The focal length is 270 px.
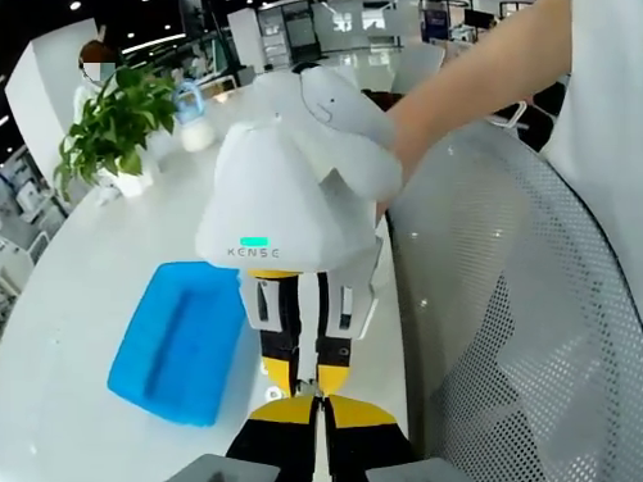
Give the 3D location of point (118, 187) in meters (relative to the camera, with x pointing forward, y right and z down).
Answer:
(0.611, -0.583, -0.168)

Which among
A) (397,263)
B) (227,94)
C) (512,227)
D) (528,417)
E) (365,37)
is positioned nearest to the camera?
(528,417)

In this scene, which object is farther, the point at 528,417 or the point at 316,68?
the point at 528,417

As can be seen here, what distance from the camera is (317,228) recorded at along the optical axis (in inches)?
3.15

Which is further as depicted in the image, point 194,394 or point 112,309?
point 112,309

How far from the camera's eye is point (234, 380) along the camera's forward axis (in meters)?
0.232

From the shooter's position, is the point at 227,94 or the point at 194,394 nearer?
the point at 194,394

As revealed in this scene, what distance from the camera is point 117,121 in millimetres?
437

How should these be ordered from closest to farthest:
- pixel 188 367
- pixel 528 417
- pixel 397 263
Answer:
pixel 528 417 → pixel 188 367 → pixel 397 263

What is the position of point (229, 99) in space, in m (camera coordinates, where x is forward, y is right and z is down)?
(0.569, -0.224, -0.350)

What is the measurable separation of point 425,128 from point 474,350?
0.175 m

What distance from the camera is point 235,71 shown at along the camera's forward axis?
2.002 m

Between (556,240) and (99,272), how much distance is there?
674mm

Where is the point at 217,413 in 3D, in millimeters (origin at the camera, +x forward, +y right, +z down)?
(207, -101, 163)

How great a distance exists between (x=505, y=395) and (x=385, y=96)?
41.84 inches

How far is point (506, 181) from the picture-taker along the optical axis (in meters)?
0.186

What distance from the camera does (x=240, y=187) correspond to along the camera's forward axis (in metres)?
0.080

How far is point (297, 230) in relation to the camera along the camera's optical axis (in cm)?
8.0

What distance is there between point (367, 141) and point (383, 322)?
21.2 centimetres

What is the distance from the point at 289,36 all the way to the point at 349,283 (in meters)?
5.962

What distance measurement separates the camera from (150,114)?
0.484 m

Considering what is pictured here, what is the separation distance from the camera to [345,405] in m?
0.091

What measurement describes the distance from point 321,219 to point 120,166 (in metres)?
0.666
